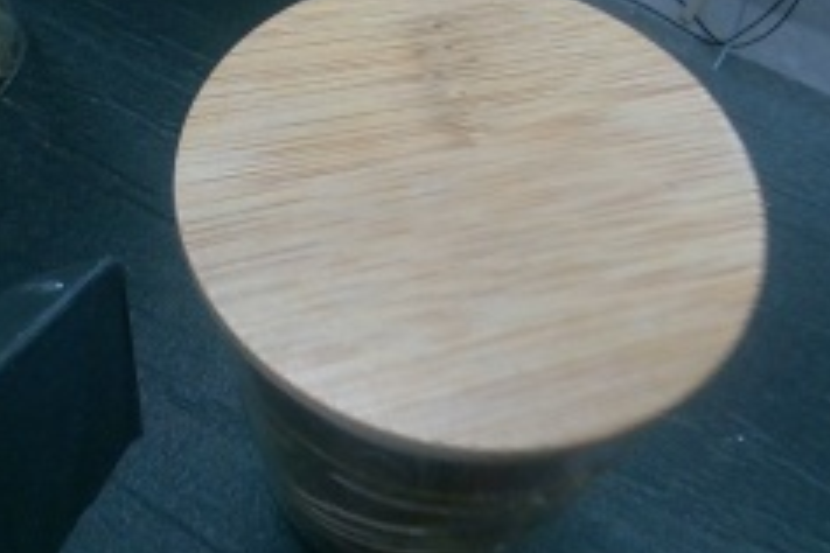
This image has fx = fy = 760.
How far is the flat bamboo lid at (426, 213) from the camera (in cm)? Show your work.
True span: about 6.0 cm
Edge pixels: (180, 213), (761, 213)
Span in the image = 761 - 180 = 581 px
Distance = focal length * true span / span in the image = 760 * 6.0 / 581 = 7.8 cm
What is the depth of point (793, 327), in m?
0.168
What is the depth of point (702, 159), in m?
0.084
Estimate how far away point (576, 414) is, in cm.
6.6
